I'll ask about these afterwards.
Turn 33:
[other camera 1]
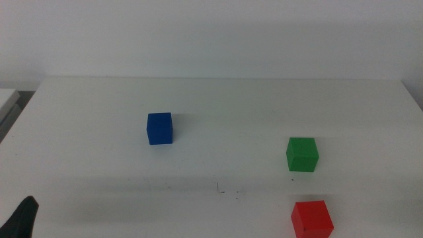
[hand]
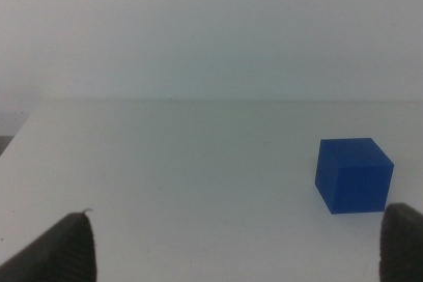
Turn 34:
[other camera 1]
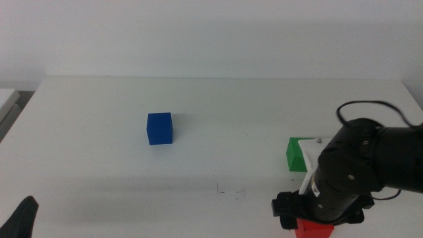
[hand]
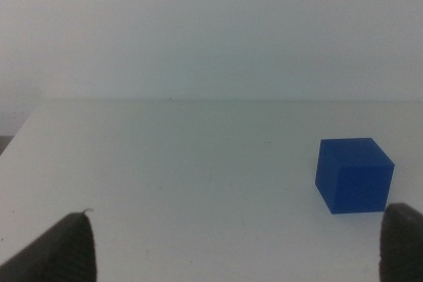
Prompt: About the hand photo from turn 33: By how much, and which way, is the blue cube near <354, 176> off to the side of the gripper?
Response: Right: 113 mm.

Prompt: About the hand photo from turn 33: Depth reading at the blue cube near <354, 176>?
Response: 413 mm.

